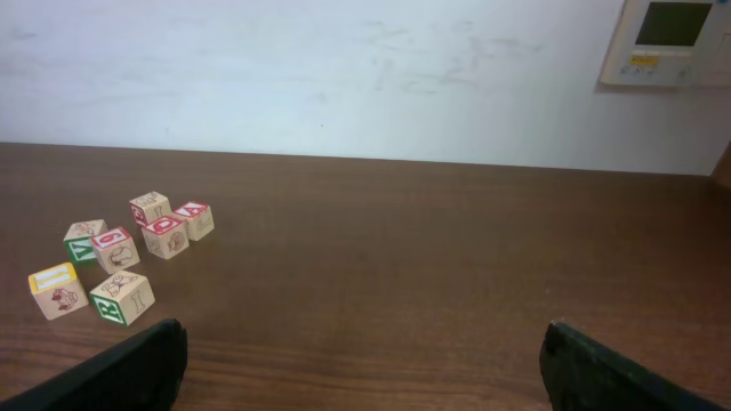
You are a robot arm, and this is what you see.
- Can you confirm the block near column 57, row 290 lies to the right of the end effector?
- no
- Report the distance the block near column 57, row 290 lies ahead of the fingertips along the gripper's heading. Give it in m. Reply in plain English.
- The remaining forward travel before the fingers are even with the block near column 57, row 290 is 0.176 metres.
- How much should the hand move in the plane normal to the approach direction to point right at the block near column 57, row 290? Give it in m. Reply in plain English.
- Aligning the claw with the block near column 57, row 290 in the gripper frame takes 0.257 metres to the left and 0.123 metres down.
